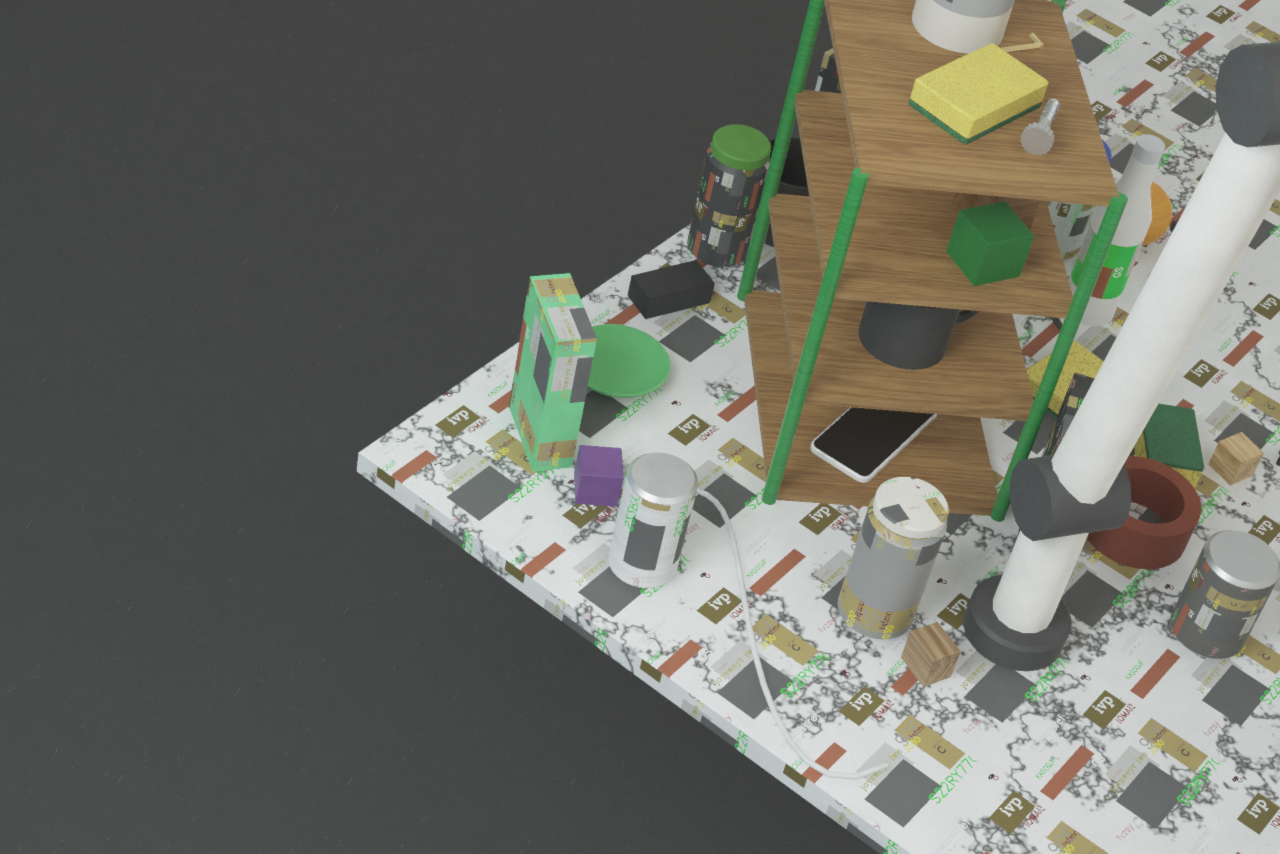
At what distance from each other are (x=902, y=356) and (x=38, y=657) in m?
1.182

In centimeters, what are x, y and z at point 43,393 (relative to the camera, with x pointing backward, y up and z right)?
(-312.0, 4.5, -79.9)

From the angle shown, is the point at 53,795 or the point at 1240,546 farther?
the point at 53,795

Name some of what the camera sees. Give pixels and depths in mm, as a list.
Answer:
- bolt (1041, 131): 2054 mm
- hex key (1027, 46): 2187 mm

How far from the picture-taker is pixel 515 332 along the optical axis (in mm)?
3355

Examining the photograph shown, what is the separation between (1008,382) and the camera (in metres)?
2.255

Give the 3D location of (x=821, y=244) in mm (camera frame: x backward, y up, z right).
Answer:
(-2147, 168, 167)

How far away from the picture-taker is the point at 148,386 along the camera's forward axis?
124.44 inches

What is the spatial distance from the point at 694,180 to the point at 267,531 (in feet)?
3.351

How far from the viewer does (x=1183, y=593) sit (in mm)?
2227

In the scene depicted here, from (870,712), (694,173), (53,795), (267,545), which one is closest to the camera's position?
(870,712)

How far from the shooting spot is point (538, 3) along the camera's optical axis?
3.958 meters

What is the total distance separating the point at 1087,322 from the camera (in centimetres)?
256.3

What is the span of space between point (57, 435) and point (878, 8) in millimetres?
1380

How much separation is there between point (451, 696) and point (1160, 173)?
106.8 centimetres

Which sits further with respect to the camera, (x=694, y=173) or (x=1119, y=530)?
(x=694, y=173)

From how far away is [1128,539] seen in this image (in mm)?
2284

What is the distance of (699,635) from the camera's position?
84.75 inches
